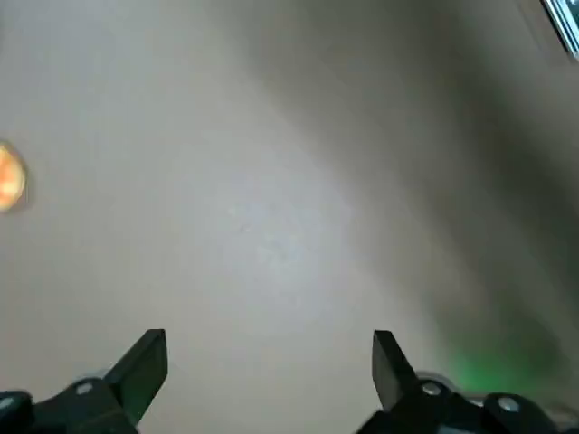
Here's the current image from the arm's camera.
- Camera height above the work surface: 0.516 m
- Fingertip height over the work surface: 0.381 m
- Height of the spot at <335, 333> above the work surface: 0.000 m
